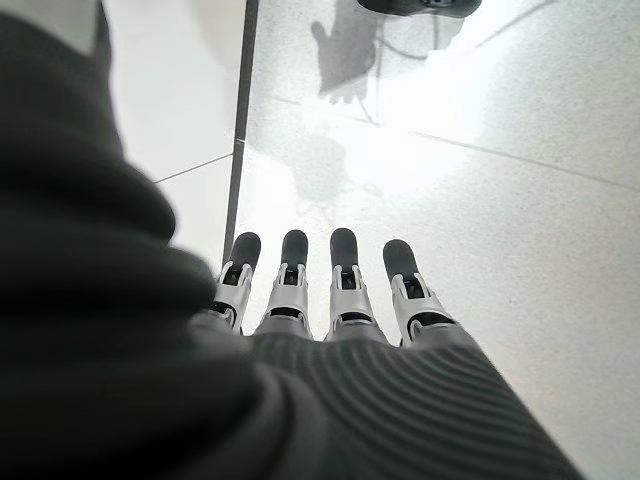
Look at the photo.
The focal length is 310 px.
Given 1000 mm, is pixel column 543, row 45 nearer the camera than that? yes
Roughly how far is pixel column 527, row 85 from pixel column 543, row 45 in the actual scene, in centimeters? 5.2 cm
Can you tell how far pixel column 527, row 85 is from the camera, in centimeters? 47.0 cm
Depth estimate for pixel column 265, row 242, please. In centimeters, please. 66.3 cm
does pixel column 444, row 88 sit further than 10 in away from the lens yes
